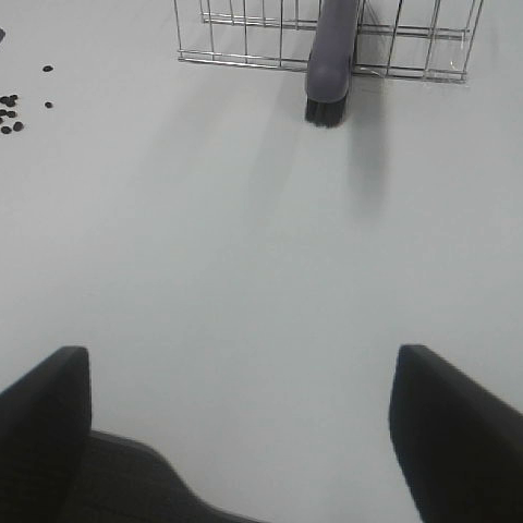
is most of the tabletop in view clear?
Yes, mostly clear.

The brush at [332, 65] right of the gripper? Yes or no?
yes

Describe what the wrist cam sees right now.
A pale, smooth surface fills most of the view, with a wire rack or basket at the top edge and a brush with a purple-grey handle and dark bristles by it. Some small dark bits are scattered at the upper left. Dark gripper parts show along the bottom.

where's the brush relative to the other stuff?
The brush is at the wire rack, with its bristles sticking out past the rack's near edge.

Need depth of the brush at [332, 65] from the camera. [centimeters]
34.4

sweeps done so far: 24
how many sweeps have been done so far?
24 sweeps

